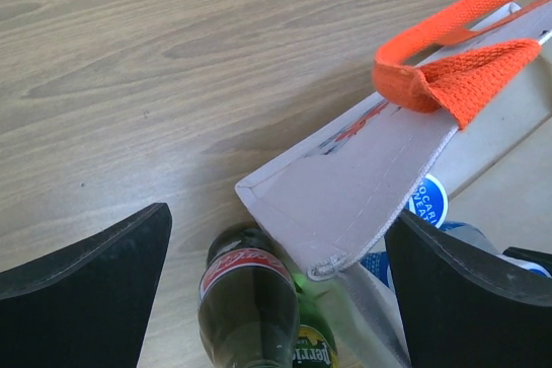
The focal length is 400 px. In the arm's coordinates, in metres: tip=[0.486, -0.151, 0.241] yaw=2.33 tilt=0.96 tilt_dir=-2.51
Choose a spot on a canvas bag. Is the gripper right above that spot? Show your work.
Canvas bag: at (531, 161)
Where the gripper would land: (244, 199)
Gap right in the picture ≈ 0.275 m
Gap up in the picture ≈ 0.035 m
Picture right, in the arm's axes = (cos(yaw), sin(yaw)) = (cos(2.33), sin(2.33)) = (-0.688, 0.725)
Picture up, in the arm's axes = (-sin(yaw), cos(yaw)) = (-0.725, -0.688)
Move = gap right × picture right + gap up × picture up = 0.275 × (-0.688, 0.725) + 0.035 × (-0.725, -0.688) = (-0.215, 0.175) m
Target = tip + move = (0.486, -0.151) + (-0.215, 0.175) = (0.271, 0.024) m
Length of the move = √((-0.215)² + 0.175²) = 0.277 m
Lined up (within 0.02 m)? 0.277 ≥ 0.02, so no
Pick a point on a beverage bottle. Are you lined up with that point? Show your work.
Beverage bottle: at (247, 313)
Where the gripper would land: (244, 199)
Gap right in the picture ≈ -0.009 m
Gap up in the picture ≈ -0.048 m
Picture right, in the arm's axes = (cos(yaw), sin(yaw)) = (cos(2.33), sin(2.33)) = (-0.688, 0.725)
Picture up, in the arm's axes = (-sin(yaw), cos(yaw)) = (-0.725, -0.688)
Move = gap right × picture right + gap up × picture up = -0.009 × (-0.688, 0.725) + (-0.048) × (-0.725, -0.688) = (0.041, 0.026) m
Target = tip + move = (0.486, -0.151) + (0.041, 0.026) = (0.527, -0.125) m
Length of the move = √(0.041² + 0.026²) = 0.049 m
Lined up (within 0.02 m)? 0.049 ≥ 0.02, so no
